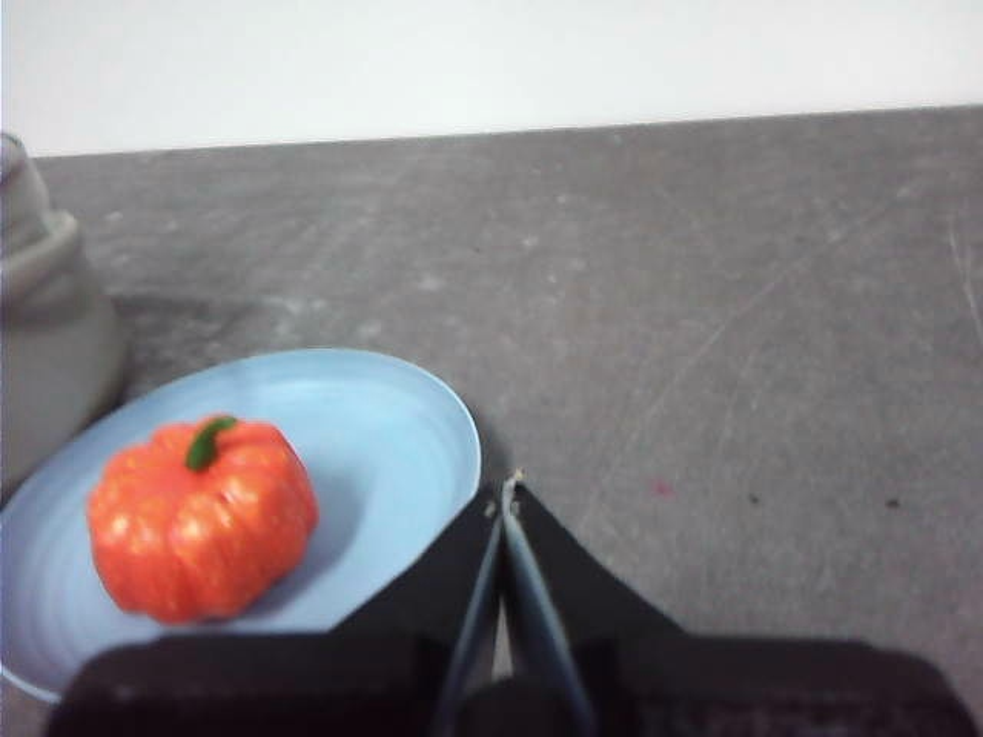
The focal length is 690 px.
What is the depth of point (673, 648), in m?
0.06
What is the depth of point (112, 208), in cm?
68.2
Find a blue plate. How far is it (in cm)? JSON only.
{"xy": [384, 436], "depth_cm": 34.3}
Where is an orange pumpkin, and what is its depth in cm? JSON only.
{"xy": [203, 513], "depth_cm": 23.7}
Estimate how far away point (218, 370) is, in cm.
37.0
